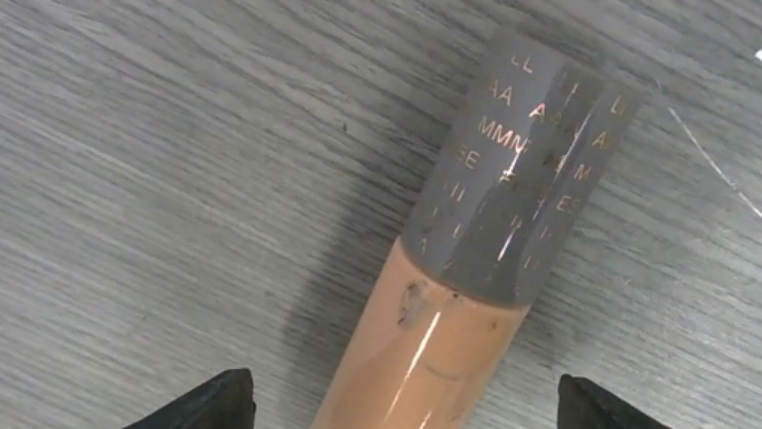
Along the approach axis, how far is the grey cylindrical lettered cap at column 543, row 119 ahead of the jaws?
0.5 inches.

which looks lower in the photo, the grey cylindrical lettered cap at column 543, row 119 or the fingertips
The fingertips.

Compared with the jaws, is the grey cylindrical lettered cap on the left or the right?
Right.

